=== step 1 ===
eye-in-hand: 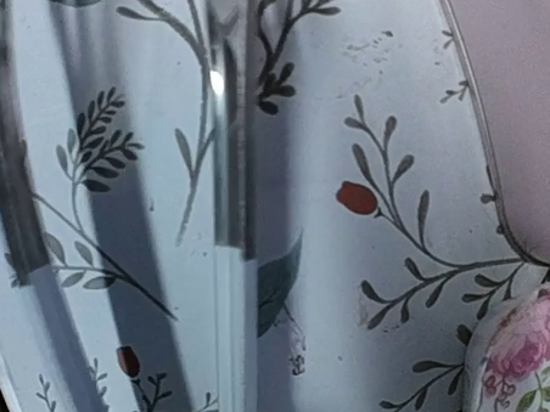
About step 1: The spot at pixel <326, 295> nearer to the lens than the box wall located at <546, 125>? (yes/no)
No.

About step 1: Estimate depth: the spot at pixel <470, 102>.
10.2 centimetres.

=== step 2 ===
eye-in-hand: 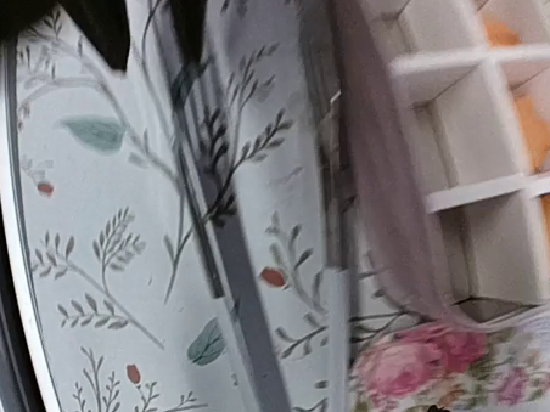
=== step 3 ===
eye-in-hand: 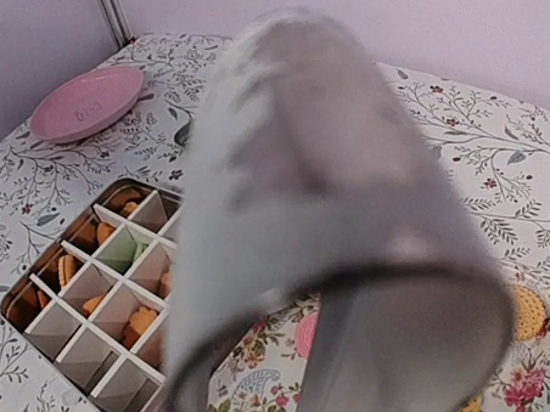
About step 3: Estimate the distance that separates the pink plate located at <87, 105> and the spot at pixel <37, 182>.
17.6 centimetres.

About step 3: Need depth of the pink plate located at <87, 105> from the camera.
61.5 centimetres.

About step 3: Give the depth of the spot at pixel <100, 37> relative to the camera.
79.9 centimetres.

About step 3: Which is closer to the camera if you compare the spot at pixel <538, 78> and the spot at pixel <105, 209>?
The spot at pixel <105, 209>.

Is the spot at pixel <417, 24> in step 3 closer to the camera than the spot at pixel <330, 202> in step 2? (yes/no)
No.

